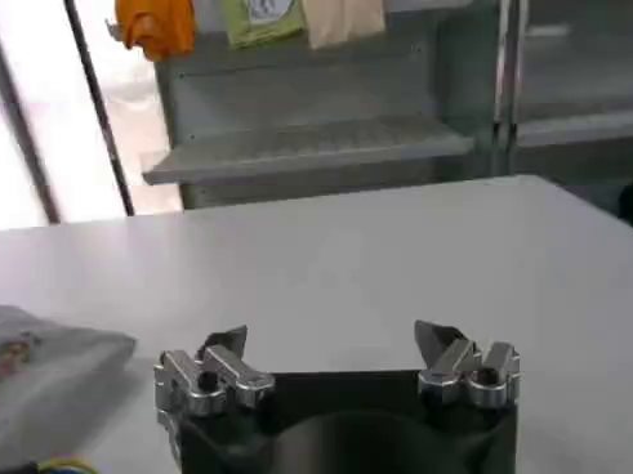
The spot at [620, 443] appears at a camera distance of 22.2 centimetres.
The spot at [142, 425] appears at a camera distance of 27.1 centimetres.
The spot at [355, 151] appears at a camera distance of 115.4 centimetres.
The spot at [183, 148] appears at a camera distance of 140.2 centimetres.
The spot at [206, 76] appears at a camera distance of 143.6 centimetres.
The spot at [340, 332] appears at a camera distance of 33.7 centimetres.
